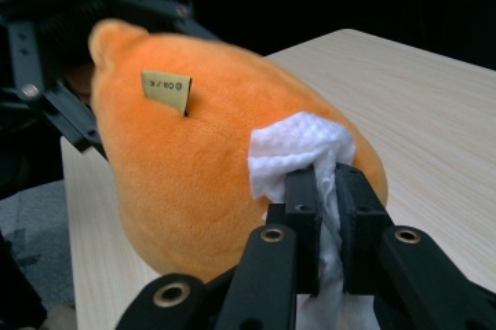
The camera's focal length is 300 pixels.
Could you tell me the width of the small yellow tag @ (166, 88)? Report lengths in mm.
approximately 10 millimetres
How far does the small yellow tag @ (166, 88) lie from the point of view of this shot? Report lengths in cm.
approximately 9.4 centimetres
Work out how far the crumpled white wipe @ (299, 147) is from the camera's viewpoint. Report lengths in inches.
approximately 3.8 inches
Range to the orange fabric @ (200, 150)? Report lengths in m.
approximately 0.096 metres
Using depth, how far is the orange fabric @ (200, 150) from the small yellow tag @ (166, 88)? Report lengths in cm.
approximately 2.2 centimetres
